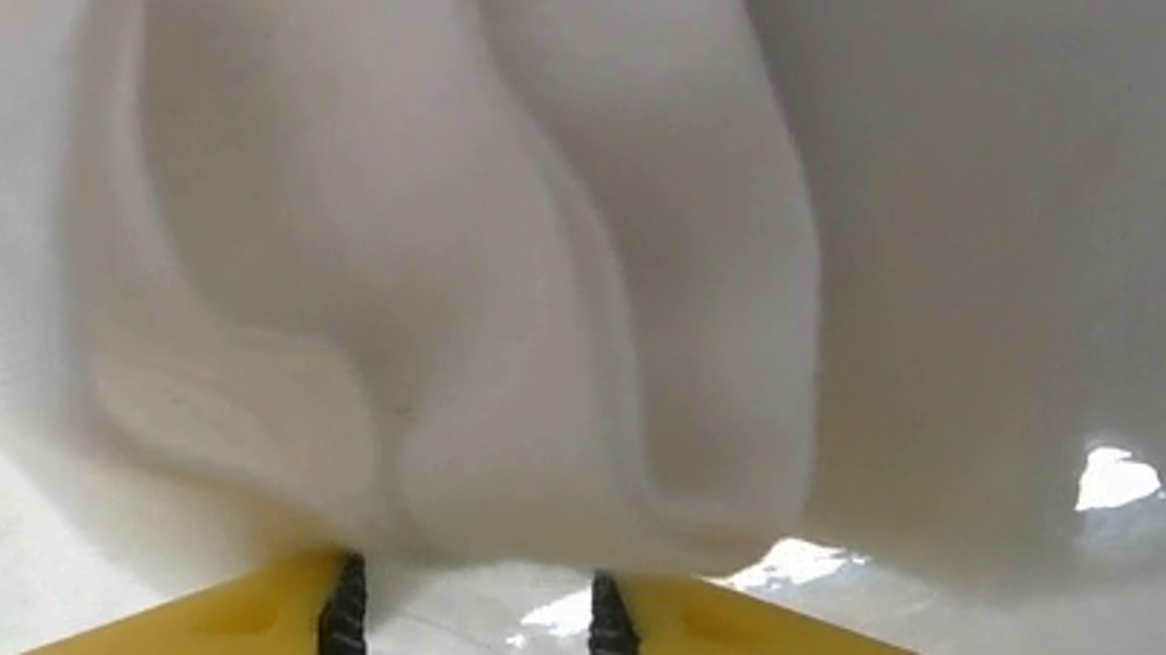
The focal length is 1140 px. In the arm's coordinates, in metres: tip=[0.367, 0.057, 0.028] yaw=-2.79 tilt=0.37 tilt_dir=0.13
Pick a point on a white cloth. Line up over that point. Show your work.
White cloth: pixel (126, 152)
Spot straight below the gripper: (517, 548)
Offset right in the picture ≈ -0.040 m
Offset up in the picture ≈ 0.032 m
Picture right, in the arm's axes = (cos(yaw), sin(yaw)) = (cos(-2.79), sin(-2.79)) = (-0.939, -0.344)
Picture up, in the arm's axes = (-sin(yaw), cos(yaw)) = (0.344, -0.939)
Move = offset right × picture right + offset up × picture up = -0.040 × (-0.939, -0.344) + 0.032 × (0.344, -0.939) = (0.049, -0.016) m
New position = tip + move = (0.367, 0.057) + (0.049, -0.016) = (0.416, 0.041) m
Distance to move = √(0.049² + (-0.016)²) = 0.052 m
Lined up before the move (within 0.02 m)? 0.052 ≥ 0.02, so no
